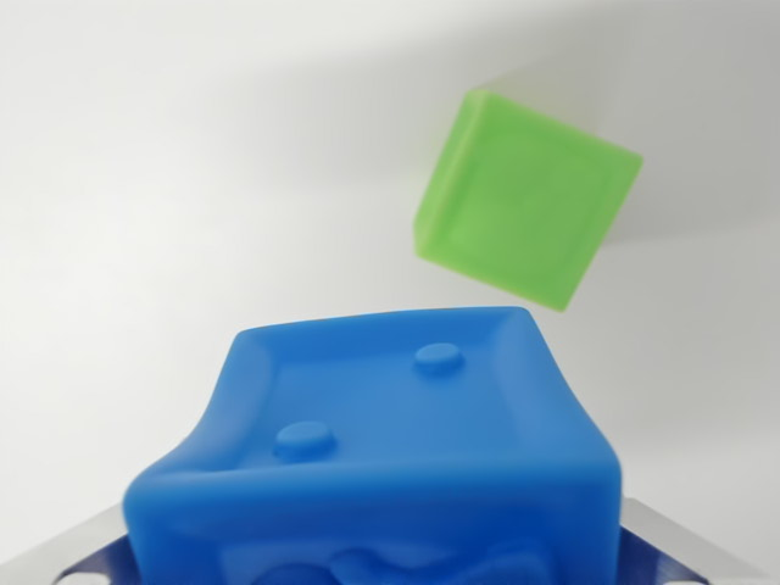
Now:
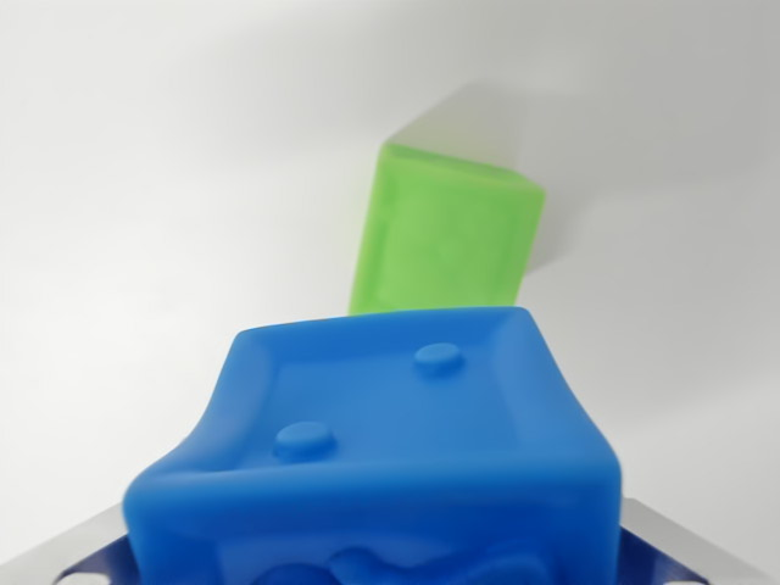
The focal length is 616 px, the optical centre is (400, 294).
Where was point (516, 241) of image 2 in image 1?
[602, 206]
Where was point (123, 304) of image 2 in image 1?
[166, 211]
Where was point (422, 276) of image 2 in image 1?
[501, 225]
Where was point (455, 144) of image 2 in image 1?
[539, 107]
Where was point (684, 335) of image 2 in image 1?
[721, 341]
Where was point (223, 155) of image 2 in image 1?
[302, 74]
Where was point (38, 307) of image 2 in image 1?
[75, 199]
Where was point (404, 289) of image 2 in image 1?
[479, 236]
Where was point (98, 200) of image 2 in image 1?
[162, 97]
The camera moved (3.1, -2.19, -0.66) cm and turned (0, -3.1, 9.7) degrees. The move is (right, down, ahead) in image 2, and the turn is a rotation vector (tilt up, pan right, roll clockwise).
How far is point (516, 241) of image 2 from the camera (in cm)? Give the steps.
In image 1: (602, 206)
Lens distortion: small
With the camera's turn undone = (602, 206) rotated by (0, 3.1, -9.7) degrees = (621, 168)
Parallax in x = 621 - 516 = 105 px
Pixels from centre = 621 - 400 = 221 px
Depth = (focal length * move right - pixels from centre * move ahead) / parallax = (616 * 3.1 - 221 * (-0.66)) / 105 = (1909.6 - (-145.86)) / 105 = 2055.46 / 105 = 19.6 cm
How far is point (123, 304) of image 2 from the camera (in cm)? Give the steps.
In image 1: (166, 211)
Lens distortion: small
With the camera's turn undone = (166, 211) rotated by (0, 3.1, -9.7) degrees = (193, 250)
Parallax in x = 193 - 123 = 70 px
Pixels from centre = 193 - 400 = -207 px
Depth = (focal length * move right - pixels from centre * move ahead) / parallax = (616 * 3.1 - (-207) * (-0.66)) / 70 = (1909.6 - 136.62) / 70 = 1772.98 / 70 = 25.3 cm
